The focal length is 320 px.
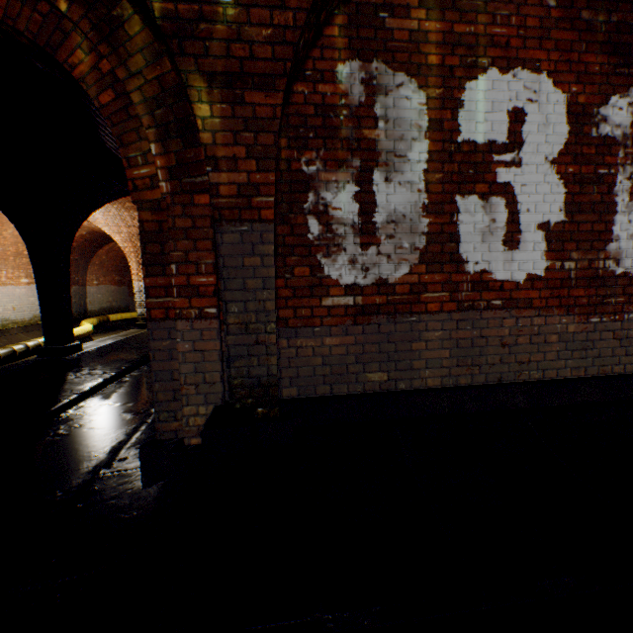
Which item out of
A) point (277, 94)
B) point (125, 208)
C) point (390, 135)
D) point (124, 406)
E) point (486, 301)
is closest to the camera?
point (277, 94)

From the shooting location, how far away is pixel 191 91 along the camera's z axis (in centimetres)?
231

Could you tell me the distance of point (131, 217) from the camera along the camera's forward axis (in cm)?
1101

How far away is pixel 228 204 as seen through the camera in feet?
8.23

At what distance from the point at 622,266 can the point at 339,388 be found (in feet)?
10.3

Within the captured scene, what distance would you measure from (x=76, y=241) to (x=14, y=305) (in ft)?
13.4

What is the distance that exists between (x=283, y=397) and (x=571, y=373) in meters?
2.97

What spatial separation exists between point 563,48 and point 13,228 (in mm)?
15574

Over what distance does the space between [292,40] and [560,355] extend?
3704 mm

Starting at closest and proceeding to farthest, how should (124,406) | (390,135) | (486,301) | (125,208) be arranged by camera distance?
(390,135) < (486,301) < (124,406) < (125,208)

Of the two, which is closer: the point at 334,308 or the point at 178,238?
the point at 178,238

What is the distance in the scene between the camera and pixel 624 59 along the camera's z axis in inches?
119

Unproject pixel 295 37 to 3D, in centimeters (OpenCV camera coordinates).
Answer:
(-15, -198, 225)

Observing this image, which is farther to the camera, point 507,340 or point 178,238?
point 507,340

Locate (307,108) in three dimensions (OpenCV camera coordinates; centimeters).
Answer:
(-8, -179, 272)

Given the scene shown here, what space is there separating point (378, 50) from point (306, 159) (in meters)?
1.13

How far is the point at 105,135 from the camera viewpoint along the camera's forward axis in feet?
18.7

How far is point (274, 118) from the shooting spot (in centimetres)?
243

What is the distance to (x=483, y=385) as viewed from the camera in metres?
3.13

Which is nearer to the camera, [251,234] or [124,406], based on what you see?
[251,234]

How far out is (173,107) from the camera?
8.13 ft

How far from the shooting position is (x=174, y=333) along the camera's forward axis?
2.82 metres

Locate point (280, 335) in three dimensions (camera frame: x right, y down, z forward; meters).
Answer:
(-0.33, 0.18, 2.88)
